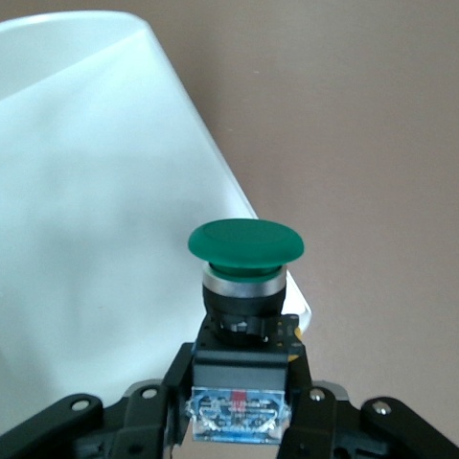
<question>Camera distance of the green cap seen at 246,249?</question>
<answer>Roughly 12.0 cm.</answer>
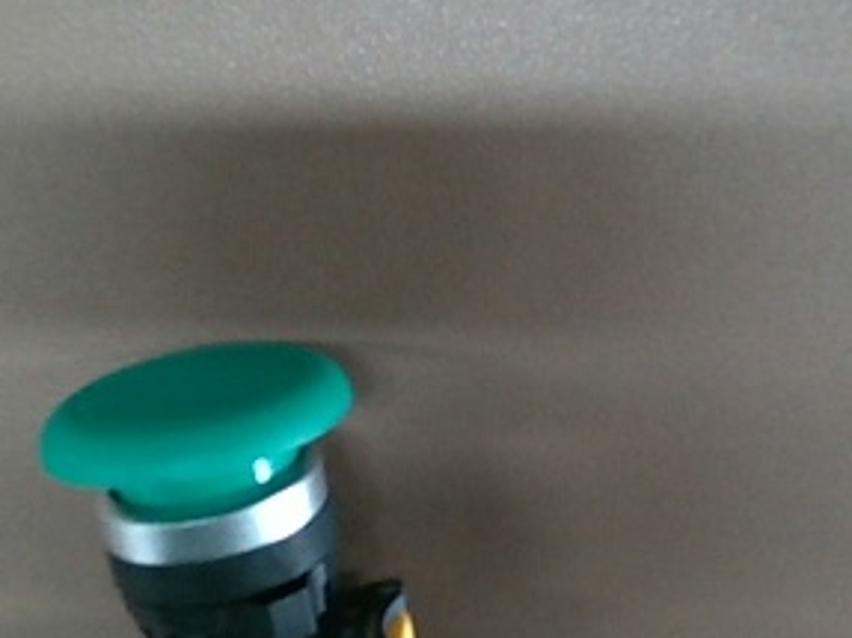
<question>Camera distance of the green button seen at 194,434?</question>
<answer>Roughly 13.6 cm.</answer>
